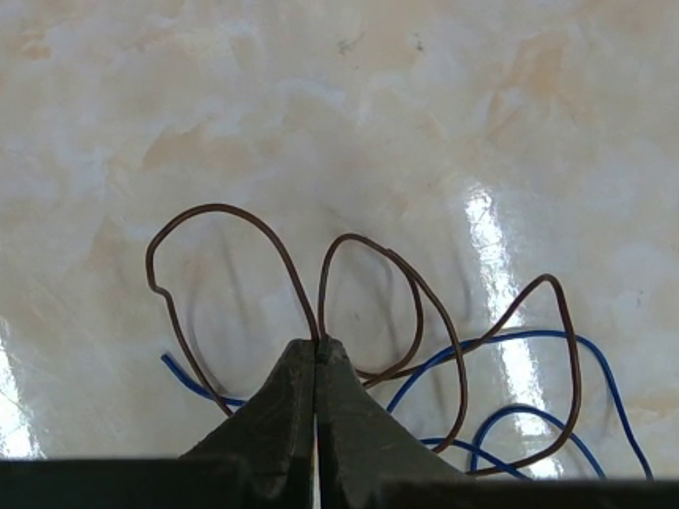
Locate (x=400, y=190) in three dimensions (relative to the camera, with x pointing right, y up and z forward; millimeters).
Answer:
(18, 19, 190)

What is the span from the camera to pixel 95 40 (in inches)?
7.07

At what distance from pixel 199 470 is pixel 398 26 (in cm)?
17.9

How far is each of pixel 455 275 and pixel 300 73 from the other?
7.7 cm

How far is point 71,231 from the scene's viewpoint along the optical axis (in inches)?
6.97

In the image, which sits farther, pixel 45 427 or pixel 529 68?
pixel 529 68

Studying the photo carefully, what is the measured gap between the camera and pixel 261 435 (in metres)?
0.087

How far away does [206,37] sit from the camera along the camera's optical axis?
0.602 feet

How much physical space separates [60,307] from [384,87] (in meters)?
0.116

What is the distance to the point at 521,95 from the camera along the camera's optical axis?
0.642 feet

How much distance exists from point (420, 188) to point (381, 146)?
1.8cm

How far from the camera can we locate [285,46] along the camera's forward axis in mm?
187

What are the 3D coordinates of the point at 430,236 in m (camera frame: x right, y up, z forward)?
(0.028, 0.005, 0.191)

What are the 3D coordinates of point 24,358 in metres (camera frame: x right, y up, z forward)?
(-0.092, -0.030, 0.174)

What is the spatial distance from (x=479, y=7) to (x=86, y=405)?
0.556ft

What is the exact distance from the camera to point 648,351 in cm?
19.8

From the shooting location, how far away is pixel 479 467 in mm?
191

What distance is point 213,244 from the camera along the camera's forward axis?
0.597 feet

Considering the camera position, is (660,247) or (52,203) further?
(660,247)

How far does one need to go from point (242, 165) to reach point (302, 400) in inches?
3.92
